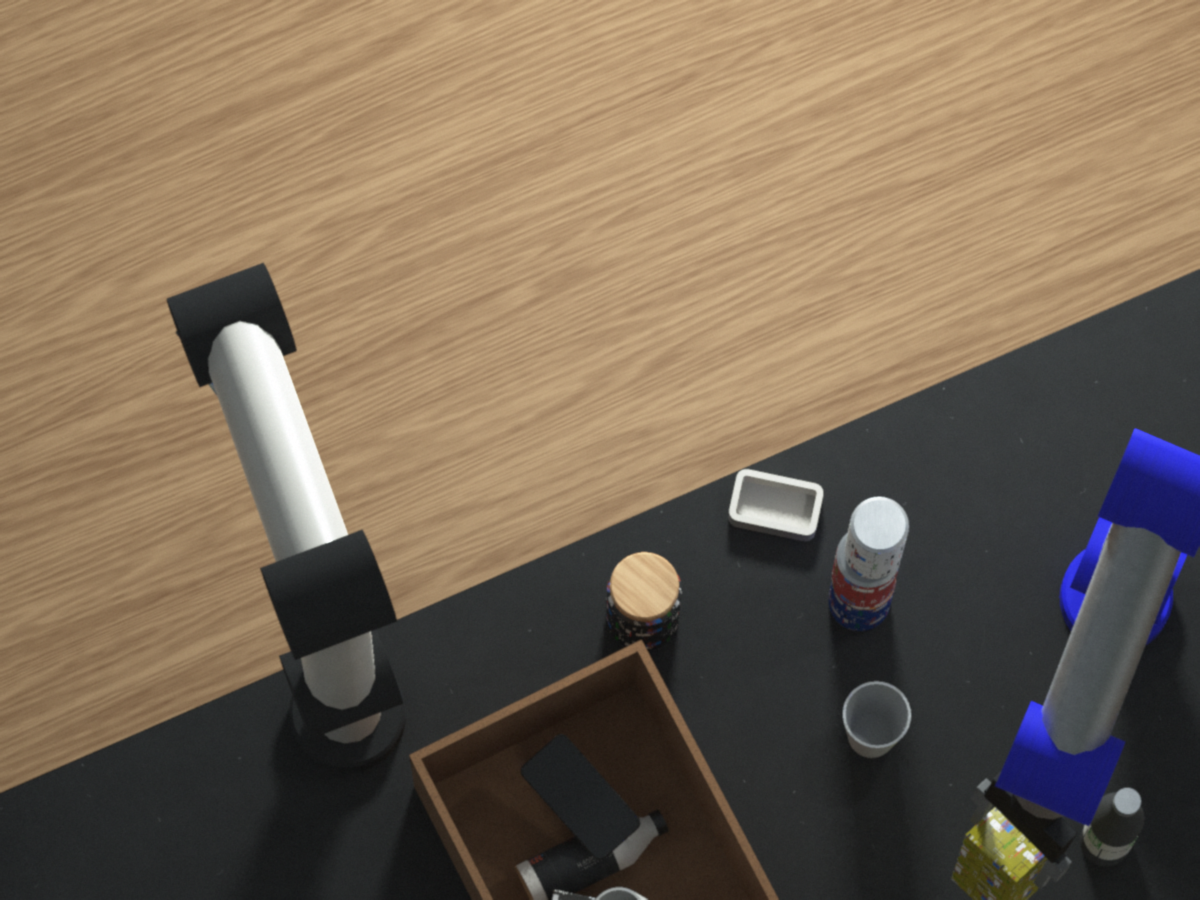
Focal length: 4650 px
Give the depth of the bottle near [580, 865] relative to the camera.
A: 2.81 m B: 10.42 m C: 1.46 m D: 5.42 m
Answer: D: 5.42 m
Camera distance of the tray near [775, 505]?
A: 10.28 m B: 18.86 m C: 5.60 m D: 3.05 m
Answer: C: 5.60 m
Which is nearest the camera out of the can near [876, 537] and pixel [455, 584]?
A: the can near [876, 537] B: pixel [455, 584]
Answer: A: the can near [876, 537]
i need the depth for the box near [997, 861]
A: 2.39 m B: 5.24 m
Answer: B: 5.24 m
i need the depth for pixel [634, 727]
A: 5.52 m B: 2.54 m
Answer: A: 5.52 m
